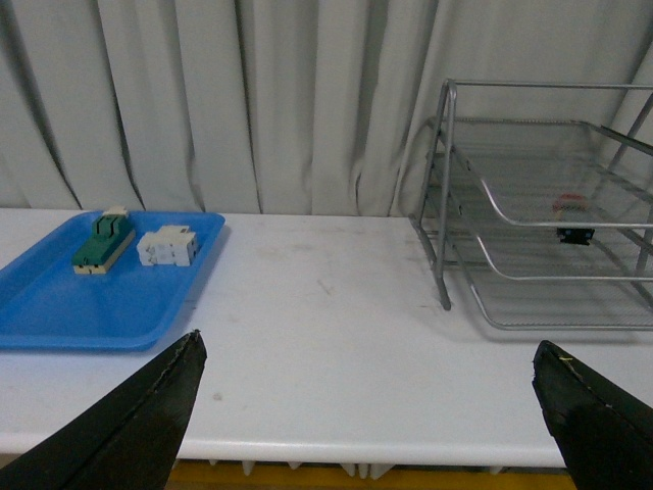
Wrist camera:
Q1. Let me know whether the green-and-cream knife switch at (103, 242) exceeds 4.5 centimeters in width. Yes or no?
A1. yes

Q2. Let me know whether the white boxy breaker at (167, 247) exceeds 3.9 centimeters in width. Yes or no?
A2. yes

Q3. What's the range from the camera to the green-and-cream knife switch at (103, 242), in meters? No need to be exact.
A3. around 0.61 meters

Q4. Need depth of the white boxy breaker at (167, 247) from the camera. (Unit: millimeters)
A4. around 595 millimeters

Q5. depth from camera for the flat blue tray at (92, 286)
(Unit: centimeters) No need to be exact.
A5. around 56 centimeters

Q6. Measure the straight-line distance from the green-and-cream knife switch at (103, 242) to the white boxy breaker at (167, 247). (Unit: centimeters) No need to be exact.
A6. around 11 centimeters

